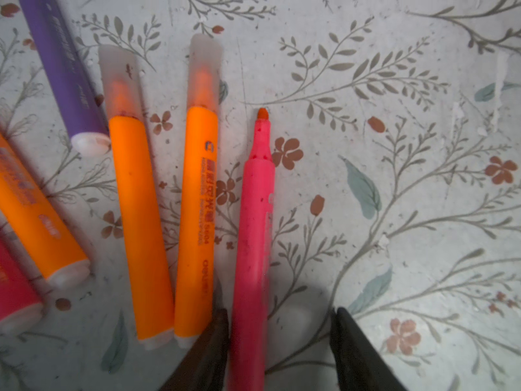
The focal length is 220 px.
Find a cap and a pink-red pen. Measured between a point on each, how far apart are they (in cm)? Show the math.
Cap: at (205, 54), depth ≈ 11.7 cm
Pink-red pen: at (248, 337), depth ≈ 8.8 cm
Gap across the image ≈ 12.6 cm
Depth gap = 11.7 - 8.8 = 2.9 cm
Distance = √(gap across the image² + depth gap²) = √(12.6² + 2.9²) = 12.9 cm
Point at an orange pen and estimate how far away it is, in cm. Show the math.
Pixel: (194, 280)
Edge pixels: (182, 190), (214, 191)
Apparent size = √((214 - 182)² + (191 - 190)²) = 32 px
Actual size ≈ 1.4 cm
Distance from the camera = focal length · actual size / apparent size = 220 · 1.4 / 32 = 9.6 cm
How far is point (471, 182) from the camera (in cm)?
10.6
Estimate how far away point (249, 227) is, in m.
0.093
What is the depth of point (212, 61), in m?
0.116
